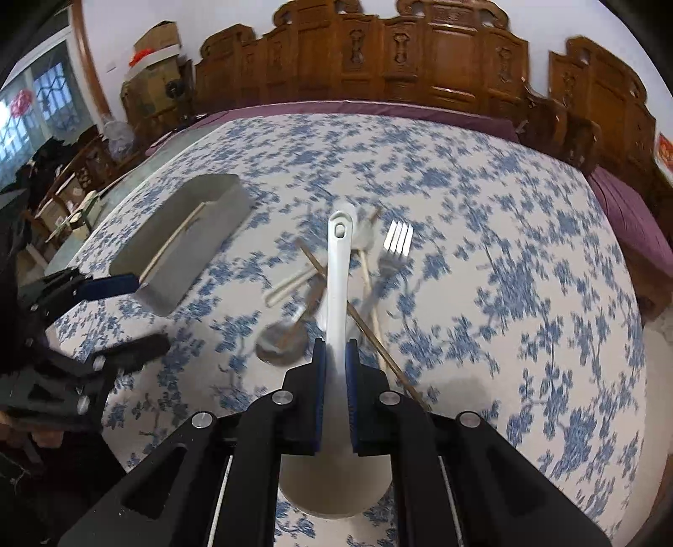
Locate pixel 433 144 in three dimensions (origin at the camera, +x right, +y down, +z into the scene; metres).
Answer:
(0.190, -0.269, 0.423)

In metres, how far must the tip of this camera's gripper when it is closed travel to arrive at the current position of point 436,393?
0.105

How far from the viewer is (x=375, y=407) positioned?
0.080m

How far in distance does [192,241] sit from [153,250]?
0.123 m

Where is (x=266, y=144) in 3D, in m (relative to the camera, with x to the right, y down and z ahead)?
(-0.153, -0.310, 0.504)

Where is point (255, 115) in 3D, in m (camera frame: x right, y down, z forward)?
(-0.415, -0.886, 1.105)

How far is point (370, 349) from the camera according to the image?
0.688ft

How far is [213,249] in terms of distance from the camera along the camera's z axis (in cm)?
29.8

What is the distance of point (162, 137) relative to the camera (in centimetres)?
122.2

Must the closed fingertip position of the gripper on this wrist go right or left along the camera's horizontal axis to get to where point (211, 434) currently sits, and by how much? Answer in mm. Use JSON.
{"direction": "left", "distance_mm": 38}

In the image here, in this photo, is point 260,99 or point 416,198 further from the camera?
point 260,99

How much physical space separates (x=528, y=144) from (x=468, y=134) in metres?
0.431

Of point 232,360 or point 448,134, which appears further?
point 448,134

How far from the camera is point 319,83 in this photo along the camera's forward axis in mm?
1060

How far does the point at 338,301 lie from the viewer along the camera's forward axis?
0.136 meters

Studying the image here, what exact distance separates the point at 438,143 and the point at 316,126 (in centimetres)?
28.6

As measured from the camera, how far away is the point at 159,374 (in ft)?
0.695

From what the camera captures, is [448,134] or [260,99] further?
[260,99]

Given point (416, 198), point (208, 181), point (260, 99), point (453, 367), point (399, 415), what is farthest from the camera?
point (260, 99)

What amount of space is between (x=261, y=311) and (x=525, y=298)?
0.269 metres

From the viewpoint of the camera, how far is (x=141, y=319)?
10.11 inches

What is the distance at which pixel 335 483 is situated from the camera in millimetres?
93

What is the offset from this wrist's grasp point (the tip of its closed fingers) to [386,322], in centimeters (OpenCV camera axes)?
(4.4, -0.3, 9.3)

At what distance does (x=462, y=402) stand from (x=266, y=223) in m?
0.300

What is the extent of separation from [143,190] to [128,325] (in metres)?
0.449

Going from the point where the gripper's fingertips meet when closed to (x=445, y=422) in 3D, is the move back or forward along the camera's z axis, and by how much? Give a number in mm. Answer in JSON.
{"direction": "back", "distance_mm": 57}

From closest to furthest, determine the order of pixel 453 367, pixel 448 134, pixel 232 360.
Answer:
pixel 453 367 → pixel 232 360 → pixel 448 134
